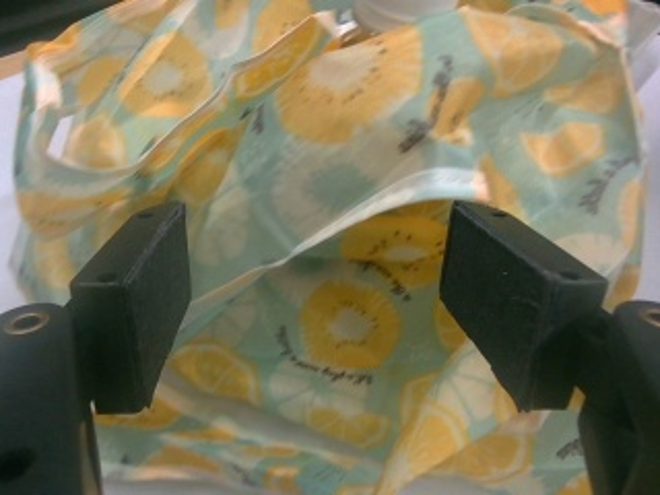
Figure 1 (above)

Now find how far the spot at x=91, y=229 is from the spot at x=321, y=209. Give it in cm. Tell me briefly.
About 8.8 cm.
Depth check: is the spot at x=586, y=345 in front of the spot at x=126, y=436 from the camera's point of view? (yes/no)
Yes
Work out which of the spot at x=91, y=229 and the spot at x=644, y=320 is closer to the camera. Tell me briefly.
That's the spot at x=644, y=320.
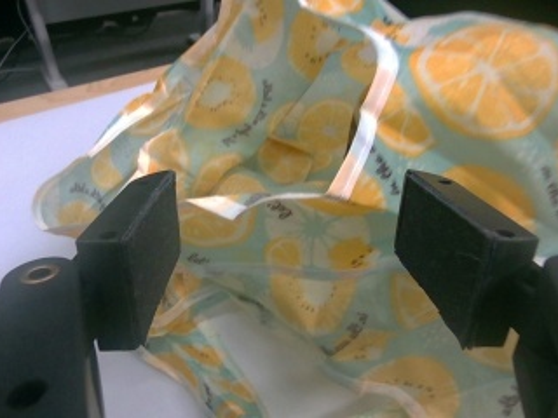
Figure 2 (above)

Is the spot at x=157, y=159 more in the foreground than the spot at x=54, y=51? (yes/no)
Yes
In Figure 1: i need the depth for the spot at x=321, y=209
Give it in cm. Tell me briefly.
14.0 cm.
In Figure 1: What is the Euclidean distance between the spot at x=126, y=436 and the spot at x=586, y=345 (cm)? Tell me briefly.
~17.1 cm
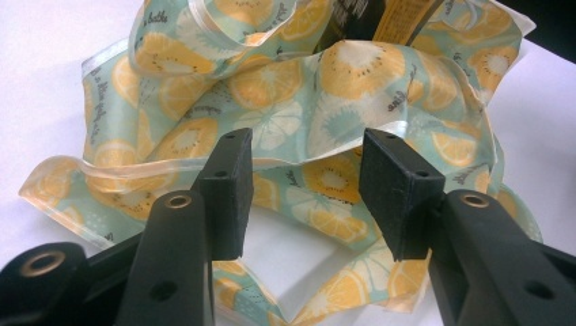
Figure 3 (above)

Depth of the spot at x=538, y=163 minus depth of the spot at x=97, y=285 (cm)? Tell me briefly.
I'd say 24.1 cm.
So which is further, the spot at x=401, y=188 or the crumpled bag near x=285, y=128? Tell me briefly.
The more distant is the crumpled bag near x=285, y=128.
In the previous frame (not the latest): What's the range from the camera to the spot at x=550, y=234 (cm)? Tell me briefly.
It's roughly 15.6 cm from the lens.
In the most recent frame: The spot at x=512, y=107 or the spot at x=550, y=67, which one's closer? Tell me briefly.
The spot at x=512, y=107 is the nearer one.
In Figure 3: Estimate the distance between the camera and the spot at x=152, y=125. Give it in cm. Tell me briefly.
Roughly 16.5 cm from the viewpoint.
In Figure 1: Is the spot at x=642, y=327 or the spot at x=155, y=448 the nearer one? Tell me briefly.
The spot at x=642, y=327.
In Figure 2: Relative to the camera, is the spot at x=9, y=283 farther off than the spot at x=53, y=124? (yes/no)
No
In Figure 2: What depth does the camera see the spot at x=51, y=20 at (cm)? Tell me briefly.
The depth is 142.5 cm.
